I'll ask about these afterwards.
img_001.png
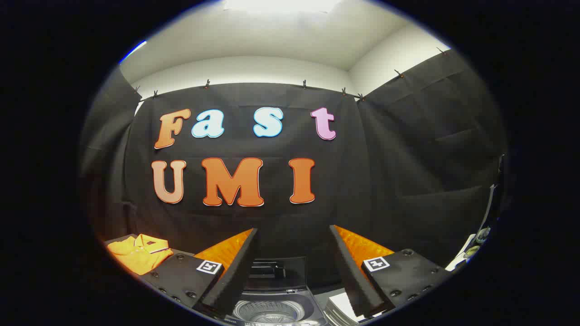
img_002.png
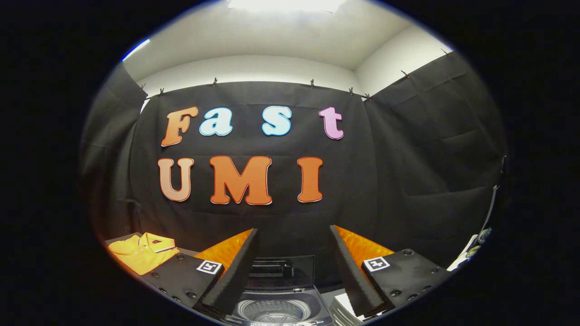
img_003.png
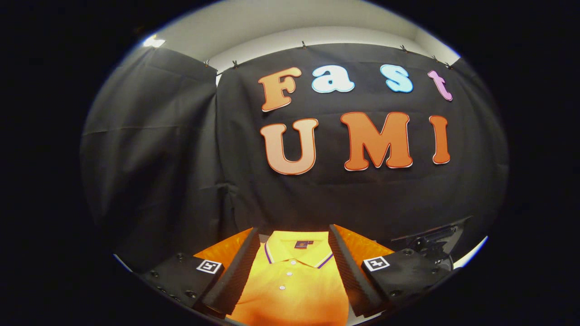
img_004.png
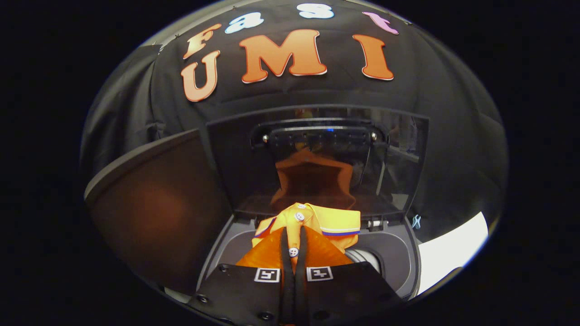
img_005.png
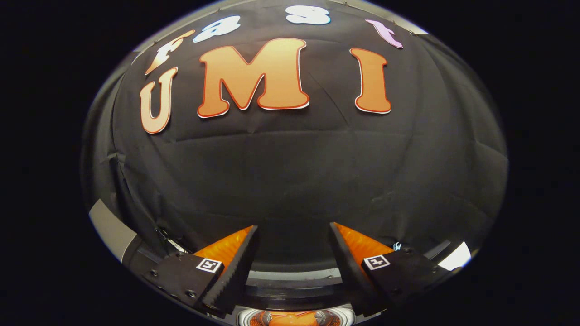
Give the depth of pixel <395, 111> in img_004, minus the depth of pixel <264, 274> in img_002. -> -21.8 cm
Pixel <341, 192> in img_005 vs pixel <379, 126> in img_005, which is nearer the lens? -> Pixel <379, 126> in img_005
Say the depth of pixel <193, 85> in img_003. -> 65.3 cm
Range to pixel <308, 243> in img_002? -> 83.7 cm
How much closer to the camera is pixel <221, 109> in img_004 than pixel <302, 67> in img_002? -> 111.8 cm
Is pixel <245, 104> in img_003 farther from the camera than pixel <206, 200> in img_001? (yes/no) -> Yes
